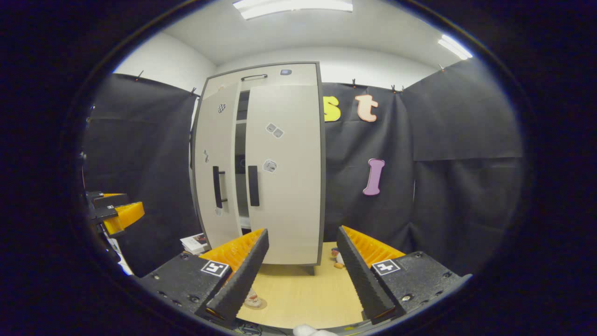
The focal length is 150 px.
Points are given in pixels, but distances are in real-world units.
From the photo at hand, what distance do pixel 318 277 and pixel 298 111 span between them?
2.754 ft

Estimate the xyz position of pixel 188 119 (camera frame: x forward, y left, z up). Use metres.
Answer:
(0.926, 0.933, 0.498)

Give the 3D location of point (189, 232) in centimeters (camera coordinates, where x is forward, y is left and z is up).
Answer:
(89.9, 92.2, -57.7)

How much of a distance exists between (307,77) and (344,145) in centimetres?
59.8

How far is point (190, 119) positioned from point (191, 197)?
752mm

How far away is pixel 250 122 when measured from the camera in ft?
1.386

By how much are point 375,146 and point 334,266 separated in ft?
2.977

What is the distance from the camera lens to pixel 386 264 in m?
0.063

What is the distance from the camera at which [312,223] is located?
485 mm

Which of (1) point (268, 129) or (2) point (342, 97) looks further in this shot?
(2) point (342, 97)

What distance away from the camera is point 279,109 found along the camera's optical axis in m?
0.434

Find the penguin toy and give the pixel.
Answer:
[338, 257]

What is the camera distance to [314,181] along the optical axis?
1.548ft

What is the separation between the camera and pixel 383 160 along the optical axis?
0.932 m

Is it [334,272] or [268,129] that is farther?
[334,272]

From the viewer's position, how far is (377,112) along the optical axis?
0.932m

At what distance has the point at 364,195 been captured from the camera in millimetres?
952

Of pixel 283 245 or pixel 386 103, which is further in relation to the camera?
pixel 386 103
